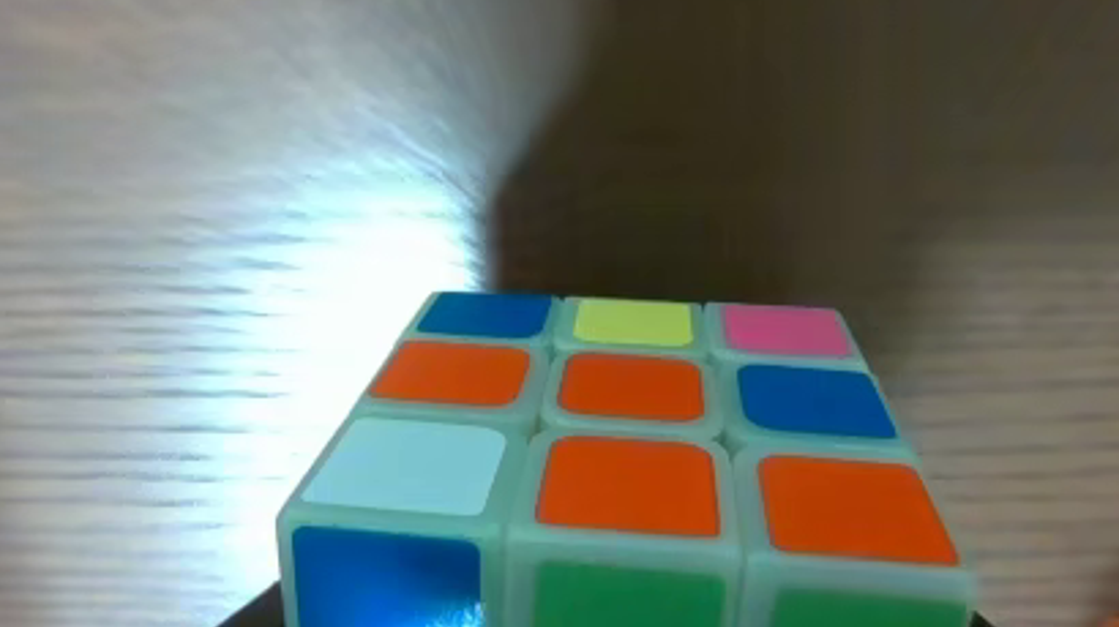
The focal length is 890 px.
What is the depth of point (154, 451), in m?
0.152
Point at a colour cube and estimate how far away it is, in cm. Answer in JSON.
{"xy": [612, 538], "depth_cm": 6.9}
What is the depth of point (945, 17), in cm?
11.9
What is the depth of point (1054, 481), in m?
0.147
